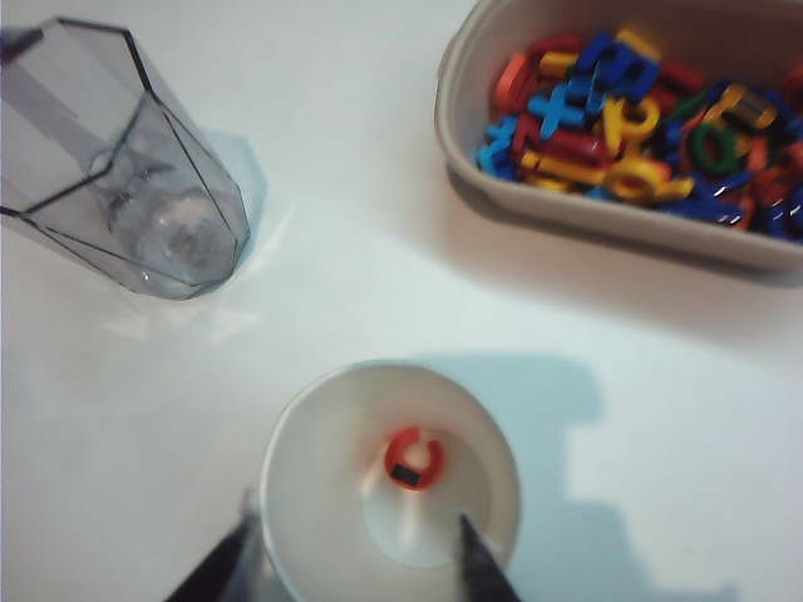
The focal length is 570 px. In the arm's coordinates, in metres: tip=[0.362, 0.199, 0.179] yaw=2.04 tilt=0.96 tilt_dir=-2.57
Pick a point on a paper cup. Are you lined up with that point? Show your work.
Paper cup: at (390, 496)
Spot straight below the gripper: (438, 534)
Gap right in the picture ≈ -0.019 m
Gap up in the picture ≈ 0.014 m
Picture right, in the arm's axes = (cos(yaw), sin(yaw)) = (cos(2.04), sin(2.04)) = (-0.452, 0.892)
Picture up, in the arm's axes = (-sin(yaw), cos(yaw)) = (-0.892, -0.452)
Move = gap right * picture right + gap up * picture up = -0.019 * (-0.452, 0.892) + 0.014 * (-0.892, -0.452) = (-0.004, -0.023) m
Target = tip + move = (0.362, 0.199) + (-0.004, -0.023) = (0.358, 0.176) m
Length of the move = sqrt((-0.004)^2 + (-0.023)^2) = 0.023 m
Lined up (within 0.02 m)? 0.023 >= 0.02, so no
